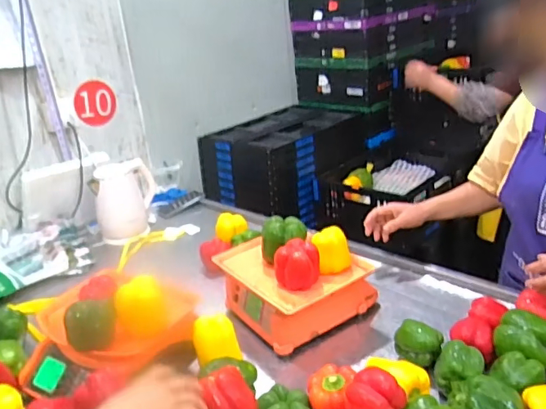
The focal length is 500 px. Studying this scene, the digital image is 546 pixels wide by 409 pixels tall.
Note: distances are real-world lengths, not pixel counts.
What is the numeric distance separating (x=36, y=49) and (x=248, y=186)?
81.8 centimetres

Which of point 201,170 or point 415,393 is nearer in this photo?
point 415,393

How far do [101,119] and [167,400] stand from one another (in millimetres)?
1164

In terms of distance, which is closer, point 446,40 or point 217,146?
point 217,146

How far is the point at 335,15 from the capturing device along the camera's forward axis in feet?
6.095

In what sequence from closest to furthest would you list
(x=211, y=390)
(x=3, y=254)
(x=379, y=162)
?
(x=211, y=390) → (x=3, y=254) → (x=379, y=162)

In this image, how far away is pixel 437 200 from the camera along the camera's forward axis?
1183mm

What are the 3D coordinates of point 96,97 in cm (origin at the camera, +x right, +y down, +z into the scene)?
(-54.7, -33.1, 155.6)

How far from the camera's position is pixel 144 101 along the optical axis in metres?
1.790

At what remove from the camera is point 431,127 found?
191.1 centimetres

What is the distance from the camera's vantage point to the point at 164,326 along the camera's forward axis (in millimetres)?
901

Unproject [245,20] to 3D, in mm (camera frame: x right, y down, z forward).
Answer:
(-103, -692, 1888)

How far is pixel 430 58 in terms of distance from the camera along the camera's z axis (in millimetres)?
2070

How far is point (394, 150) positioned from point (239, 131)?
2.133 ft

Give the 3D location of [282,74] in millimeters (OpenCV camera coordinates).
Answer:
(39, -537, 2077)

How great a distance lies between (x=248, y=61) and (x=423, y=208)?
3.540ft

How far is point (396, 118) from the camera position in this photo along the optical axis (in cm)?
200.8

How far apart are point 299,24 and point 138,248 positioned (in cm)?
111.3

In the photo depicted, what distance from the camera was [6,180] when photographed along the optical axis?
1440 mm

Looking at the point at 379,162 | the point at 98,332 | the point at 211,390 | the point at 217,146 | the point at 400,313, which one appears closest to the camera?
the point at 211,390

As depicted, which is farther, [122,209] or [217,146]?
[217,146]

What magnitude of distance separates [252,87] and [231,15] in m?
0.287

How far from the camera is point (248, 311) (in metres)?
1.046
